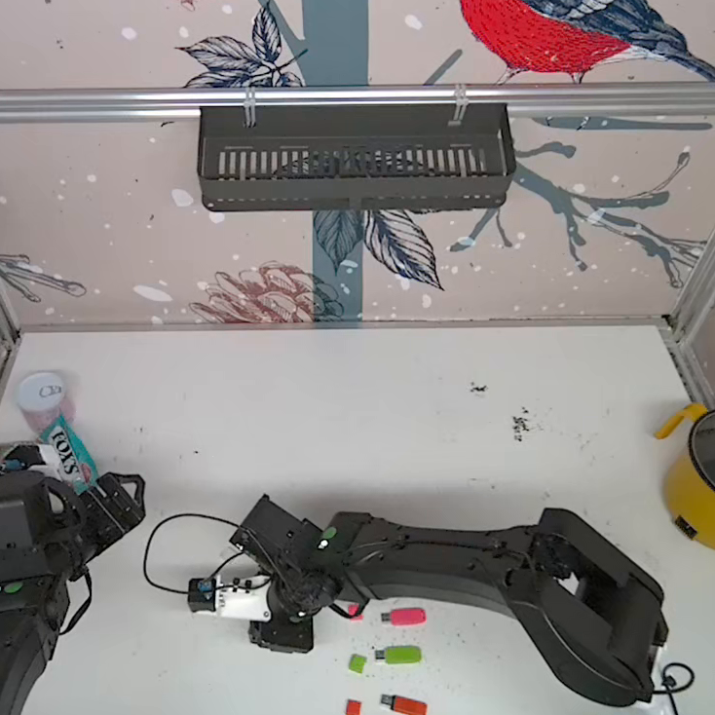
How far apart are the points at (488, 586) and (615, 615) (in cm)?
9.4
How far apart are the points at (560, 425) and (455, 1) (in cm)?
61.9
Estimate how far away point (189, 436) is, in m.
1.104
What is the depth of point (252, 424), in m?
1.103
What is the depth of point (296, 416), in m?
1.102
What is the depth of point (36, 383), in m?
1.084
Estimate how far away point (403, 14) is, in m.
0.901
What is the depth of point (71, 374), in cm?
116.3
